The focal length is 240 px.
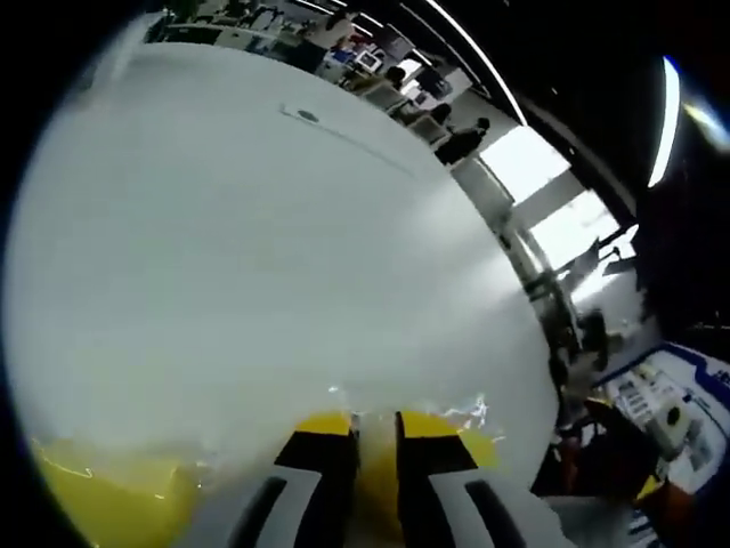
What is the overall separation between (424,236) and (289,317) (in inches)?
9.04

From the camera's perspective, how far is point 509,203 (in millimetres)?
1303

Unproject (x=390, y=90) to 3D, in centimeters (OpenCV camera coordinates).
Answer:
(14.0, -222.8, 189.3)

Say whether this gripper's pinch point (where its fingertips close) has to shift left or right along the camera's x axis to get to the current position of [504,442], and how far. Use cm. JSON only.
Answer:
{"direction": "right", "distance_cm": 13.9}

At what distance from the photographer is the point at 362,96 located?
187.3cm

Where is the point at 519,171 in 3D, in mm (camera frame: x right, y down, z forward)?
(3001, -2659, 3962)

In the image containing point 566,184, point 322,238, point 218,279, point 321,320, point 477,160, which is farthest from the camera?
point 566,184

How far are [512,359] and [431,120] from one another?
2940mm

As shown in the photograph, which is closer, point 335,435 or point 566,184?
point 335,435

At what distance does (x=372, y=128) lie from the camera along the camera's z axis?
0.48 metres

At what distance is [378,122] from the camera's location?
0.57 metres

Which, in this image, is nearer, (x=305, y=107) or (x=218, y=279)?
(x=218, y=279)

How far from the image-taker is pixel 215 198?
0.13 meters

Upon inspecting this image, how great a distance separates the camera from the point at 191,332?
3.40 inches

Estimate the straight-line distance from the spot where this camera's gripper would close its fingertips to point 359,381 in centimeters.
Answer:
1.4

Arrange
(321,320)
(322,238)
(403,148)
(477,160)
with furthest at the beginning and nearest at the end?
(477,160), (403,148), (322,238), (321,320)

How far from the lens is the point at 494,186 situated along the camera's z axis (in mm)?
1266

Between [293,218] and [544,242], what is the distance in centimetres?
492.5

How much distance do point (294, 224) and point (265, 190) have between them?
0.04m

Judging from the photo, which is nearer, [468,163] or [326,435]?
[326,435]

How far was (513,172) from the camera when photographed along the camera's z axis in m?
4.04

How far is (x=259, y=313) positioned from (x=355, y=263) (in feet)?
0.30

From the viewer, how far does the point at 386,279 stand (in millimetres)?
204

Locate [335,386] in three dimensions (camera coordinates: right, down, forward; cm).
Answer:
(-2.3, 4.8, 12.5)

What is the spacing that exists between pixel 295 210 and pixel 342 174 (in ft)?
0.37

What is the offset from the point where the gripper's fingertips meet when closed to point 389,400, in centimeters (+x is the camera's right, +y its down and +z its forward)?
(1.0, 1.4, 1.8)

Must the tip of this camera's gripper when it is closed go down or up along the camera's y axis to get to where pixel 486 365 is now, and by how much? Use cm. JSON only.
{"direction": "down", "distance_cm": 2.7}
